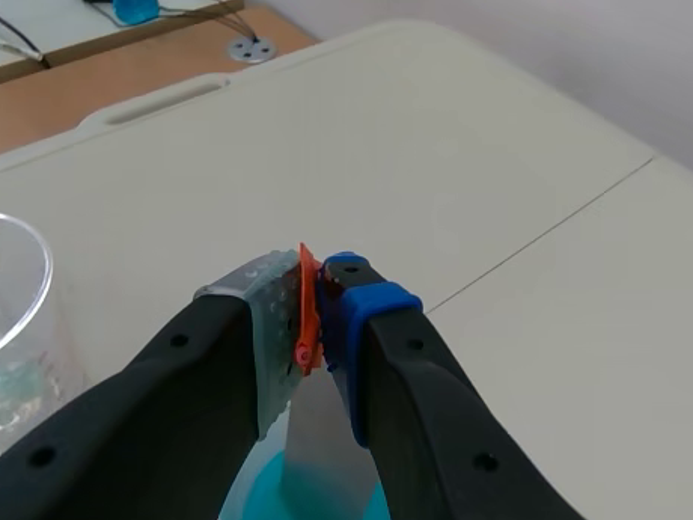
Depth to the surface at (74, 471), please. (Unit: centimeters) About 6.3 cm.
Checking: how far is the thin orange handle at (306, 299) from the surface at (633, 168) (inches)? About 14.8 in.
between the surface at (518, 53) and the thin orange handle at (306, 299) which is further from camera The surface at (518, 53).
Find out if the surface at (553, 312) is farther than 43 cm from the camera Nope.
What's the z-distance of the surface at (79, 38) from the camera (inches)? About 35.0 in.
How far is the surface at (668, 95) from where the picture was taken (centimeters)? About 54.7 cm.
